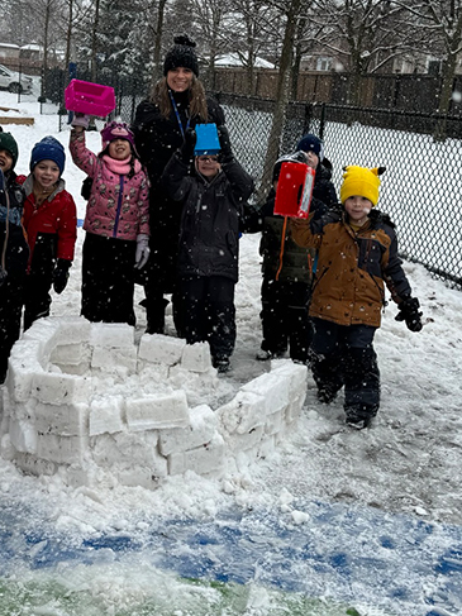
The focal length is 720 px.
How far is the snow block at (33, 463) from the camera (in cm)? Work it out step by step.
Edges: (13, 457), (56, 471)
Physical size: about 20.6 cm
Apparent size = sqrt((56 - 13)^2 + (471 - 457)^2) = 45 px
Distance from the camera = focal length * physical size / apparent size = 720 * 20.6 / 45 = 329.6 cm
